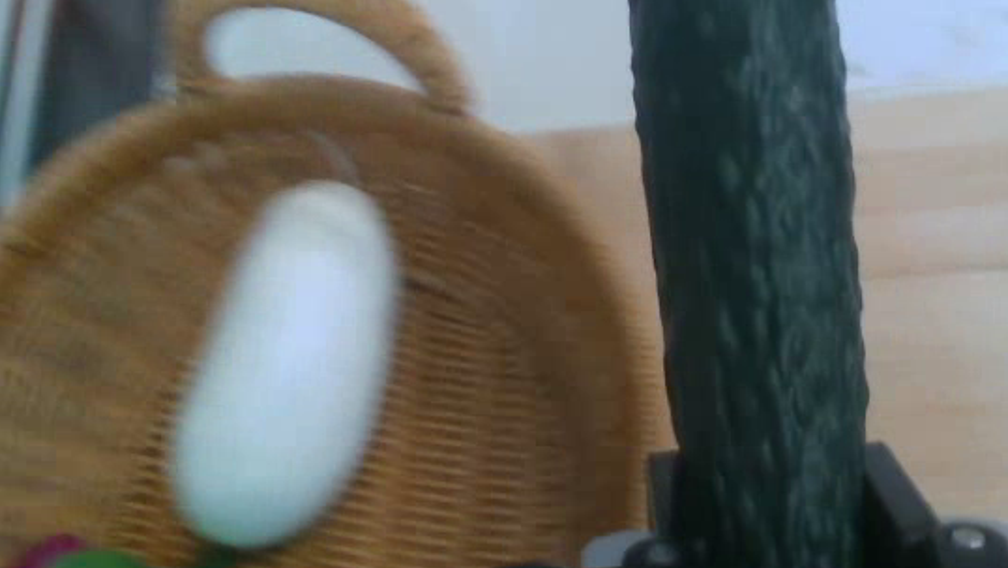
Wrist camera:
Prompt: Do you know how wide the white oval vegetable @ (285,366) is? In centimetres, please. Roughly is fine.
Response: 6 centimetres

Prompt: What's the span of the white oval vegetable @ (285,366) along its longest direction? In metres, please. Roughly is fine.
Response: 0.13 metres

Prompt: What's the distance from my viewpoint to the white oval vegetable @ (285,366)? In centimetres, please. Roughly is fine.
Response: 37 centimetres

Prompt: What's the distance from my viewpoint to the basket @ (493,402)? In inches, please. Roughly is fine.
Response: 16 inches

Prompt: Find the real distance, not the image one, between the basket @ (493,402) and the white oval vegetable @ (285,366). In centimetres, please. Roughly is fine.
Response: 8 centimetres

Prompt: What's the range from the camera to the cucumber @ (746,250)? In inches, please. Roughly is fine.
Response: 6 inches

